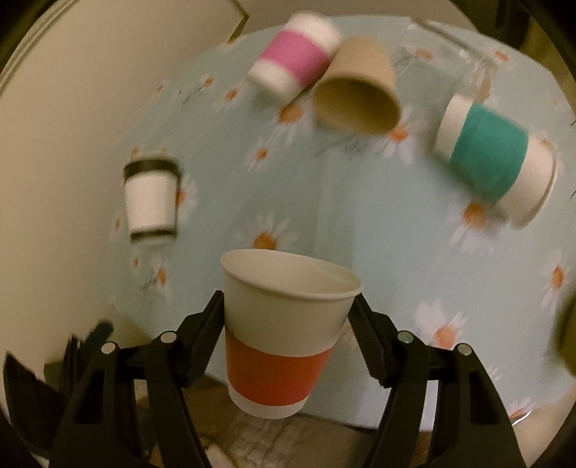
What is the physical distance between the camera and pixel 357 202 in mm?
168

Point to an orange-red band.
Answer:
(276, 379)

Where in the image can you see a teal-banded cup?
(493, 158)

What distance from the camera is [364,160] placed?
0.551 feet

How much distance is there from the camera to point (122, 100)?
45.3 cm

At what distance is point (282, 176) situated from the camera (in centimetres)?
19.5

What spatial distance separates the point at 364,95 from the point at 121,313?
1.477ft

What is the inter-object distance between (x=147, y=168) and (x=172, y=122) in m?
0.143

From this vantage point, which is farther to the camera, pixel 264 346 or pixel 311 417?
pixel 311 417

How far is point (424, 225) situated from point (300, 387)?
0.141 meters

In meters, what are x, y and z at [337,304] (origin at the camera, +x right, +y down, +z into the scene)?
(0.021, 0.026, 0.084)

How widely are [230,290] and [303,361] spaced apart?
0.045 metres

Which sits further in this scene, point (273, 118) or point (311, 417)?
point (273, 118)

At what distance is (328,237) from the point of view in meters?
0.174

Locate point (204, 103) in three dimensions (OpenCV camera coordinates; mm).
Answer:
(-114, -192, 255)

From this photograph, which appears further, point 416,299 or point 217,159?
point 217,159

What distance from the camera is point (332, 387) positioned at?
0.512ft

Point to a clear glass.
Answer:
(454, 54)

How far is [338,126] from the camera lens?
0.172 meters

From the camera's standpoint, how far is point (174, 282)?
23.4 cm
